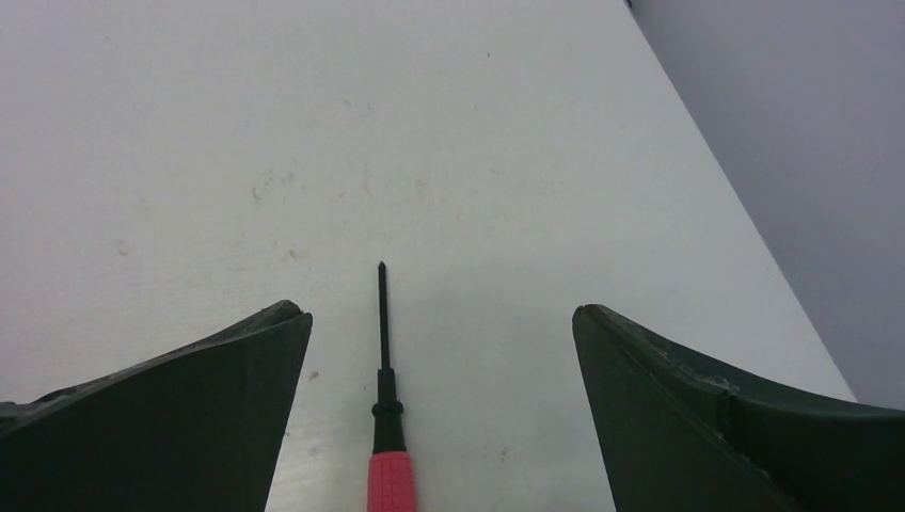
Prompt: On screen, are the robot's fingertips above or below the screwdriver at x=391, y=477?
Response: Above

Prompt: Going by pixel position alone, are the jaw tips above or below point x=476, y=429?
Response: Above

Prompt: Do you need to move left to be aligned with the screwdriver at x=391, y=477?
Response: Yes

